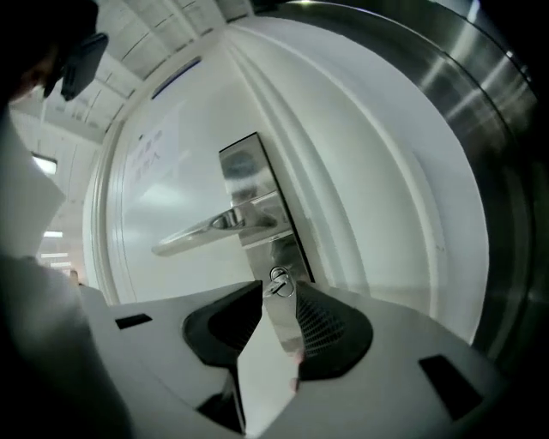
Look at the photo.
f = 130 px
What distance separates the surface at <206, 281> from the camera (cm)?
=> 17.3 cm.
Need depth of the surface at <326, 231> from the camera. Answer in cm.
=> 11.6 cm.
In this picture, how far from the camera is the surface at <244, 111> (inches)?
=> 7.2 in.
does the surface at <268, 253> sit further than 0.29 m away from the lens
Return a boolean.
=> False
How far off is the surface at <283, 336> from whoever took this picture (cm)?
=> 13.8 cm.
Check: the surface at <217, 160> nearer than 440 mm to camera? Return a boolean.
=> True
